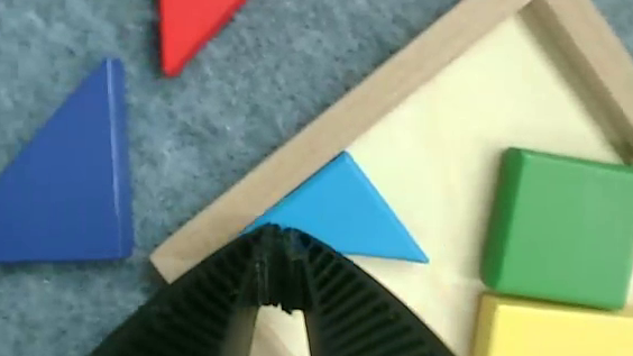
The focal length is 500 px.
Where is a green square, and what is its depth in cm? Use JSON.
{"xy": [567, 216], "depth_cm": 12.4}
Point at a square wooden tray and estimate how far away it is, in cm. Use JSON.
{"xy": [522, 67], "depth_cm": 12.9}
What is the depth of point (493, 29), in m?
0.128
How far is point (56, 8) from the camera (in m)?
0.124
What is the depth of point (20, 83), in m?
0.126
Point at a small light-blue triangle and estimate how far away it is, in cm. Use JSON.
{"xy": [338, 206], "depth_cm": 12.3}
